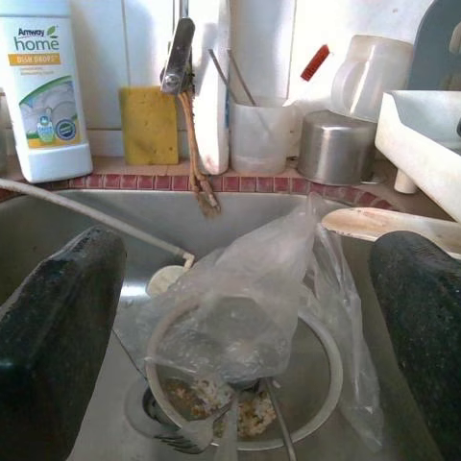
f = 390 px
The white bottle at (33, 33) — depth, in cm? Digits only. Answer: 35.3
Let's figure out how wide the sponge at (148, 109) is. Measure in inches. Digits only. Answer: 2.5
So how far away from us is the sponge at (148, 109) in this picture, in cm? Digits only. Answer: 44.2
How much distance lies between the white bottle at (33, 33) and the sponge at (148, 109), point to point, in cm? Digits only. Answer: 13.4
